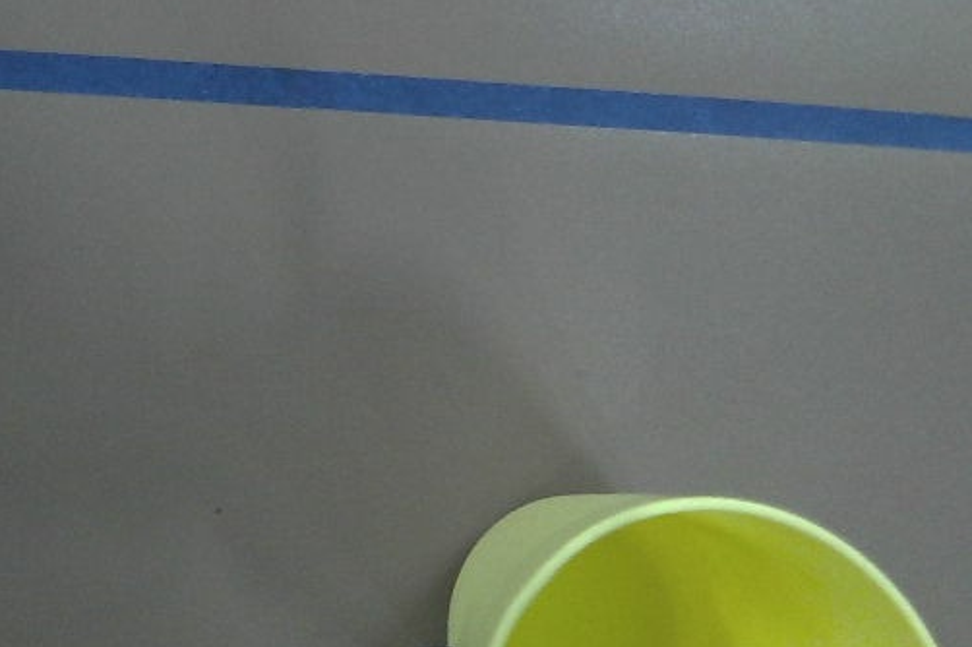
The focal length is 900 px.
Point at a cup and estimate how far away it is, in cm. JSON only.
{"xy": [698, 595], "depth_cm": 20.9}
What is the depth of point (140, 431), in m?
0.21
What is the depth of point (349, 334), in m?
0.22
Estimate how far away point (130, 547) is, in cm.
20.4
